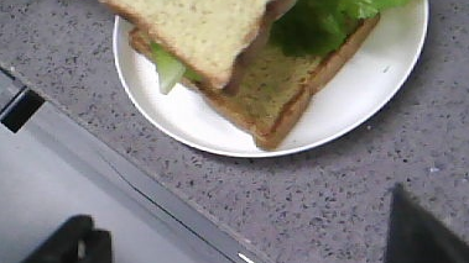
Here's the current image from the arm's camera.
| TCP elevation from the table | 0.188 metres. |
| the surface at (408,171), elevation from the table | 0.000 metres. |
